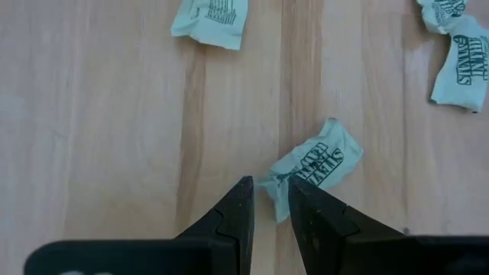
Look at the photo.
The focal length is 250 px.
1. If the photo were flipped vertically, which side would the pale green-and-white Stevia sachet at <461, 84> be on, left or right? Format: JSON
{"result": "right"}
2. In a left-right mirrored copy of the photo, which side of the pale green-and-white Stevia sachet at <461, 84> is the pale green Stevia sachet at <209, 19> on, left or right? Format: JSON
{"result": "right"}
